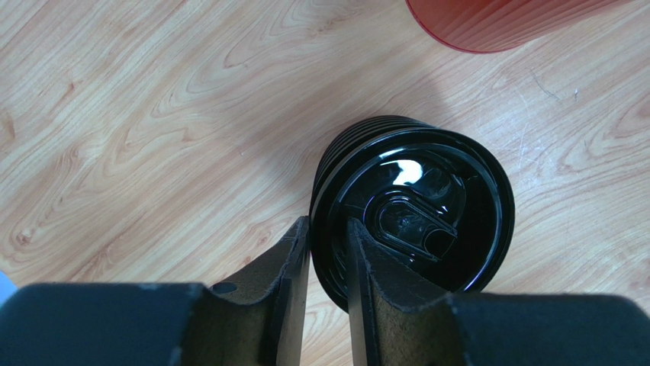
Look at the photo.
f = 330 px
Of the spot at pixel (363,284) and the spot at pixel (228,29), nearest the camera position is the spot at pixel (363,284).
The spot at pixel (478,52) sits 7.9 in from the camera.
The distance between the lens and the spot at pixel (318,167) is 8.6 in.
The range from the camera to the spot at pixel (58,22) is 8.6 in.
